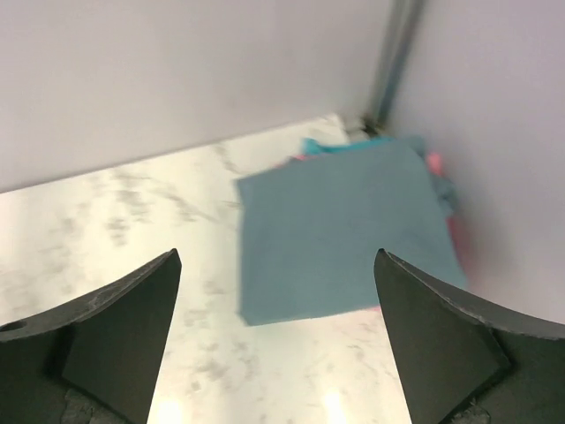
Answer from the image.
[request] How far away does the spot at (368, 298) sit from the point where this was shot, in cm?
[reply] 37.4 cm
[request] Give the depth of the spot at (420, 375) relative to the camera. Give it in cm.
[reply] 10.3 cm
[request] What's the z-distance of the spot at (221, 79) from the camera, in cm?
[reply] 43.2 cm
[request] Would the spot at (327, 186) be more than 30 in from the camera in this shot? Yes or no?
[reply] no
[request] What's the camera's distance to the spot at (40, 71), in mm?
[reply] 368 mm
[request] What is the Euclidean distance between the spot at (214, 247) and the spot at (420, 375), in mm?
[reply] 411 mm
